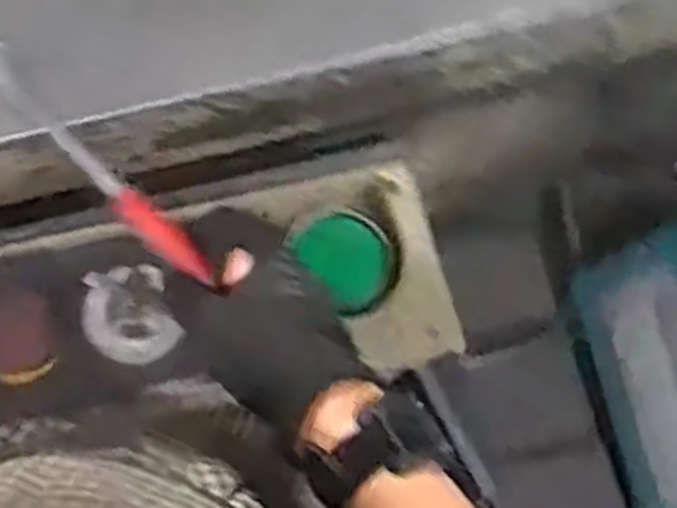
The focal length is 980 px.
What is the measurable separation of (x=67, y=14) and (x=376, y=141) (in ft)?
1.019

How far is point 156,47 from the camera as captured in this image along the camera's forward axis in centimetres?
63.1

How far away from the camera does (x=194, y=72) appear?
640mm

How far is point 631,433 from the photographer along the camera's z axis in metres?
1.435

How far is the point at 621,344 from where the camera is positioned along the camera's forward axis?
1.440 metres

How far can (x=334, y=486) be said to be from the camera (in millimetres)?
453

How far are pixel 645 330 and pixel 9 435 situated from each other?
108.5 centimetres

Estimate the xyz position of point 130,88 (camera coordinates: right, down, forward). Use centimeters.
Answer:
(-13.5, -10.8, 62.2)

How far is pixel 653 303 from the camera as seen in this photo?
142.2cm

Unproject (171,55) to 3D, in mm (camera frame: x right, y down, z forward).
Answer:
(-110, -131, 635)

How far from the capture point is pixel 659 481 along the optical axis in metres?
1.434

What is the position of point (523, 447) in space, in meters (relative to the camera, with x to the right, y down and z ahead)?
(0.249, 0.265, 1.451)

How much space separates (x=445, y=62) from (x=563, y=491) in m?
0.949

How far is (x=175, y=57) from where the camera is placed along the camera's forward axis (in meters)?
0.635

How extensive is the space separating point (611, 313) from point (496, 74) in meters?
0.815

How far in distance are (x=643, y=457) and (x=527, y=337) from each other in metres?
0.216

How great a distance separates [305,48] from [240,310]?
23.2 centimetres

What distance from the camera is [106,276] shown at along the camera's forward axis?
2.130 feet
